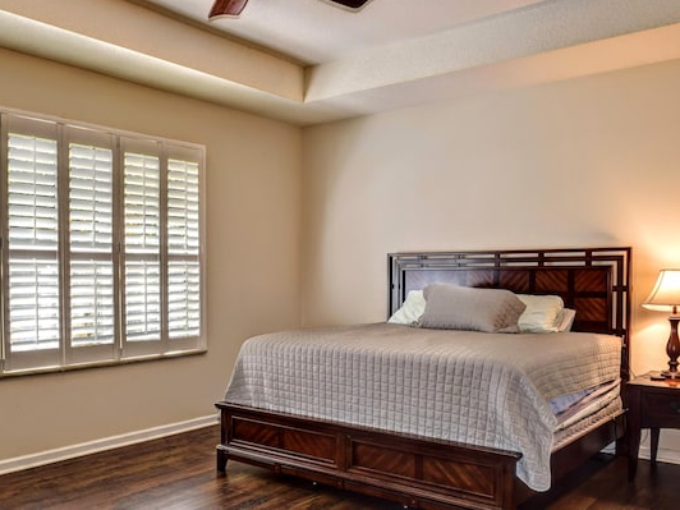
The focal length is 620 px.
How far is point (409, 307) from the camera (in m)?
4.660
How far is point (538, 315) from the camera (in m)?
4.070
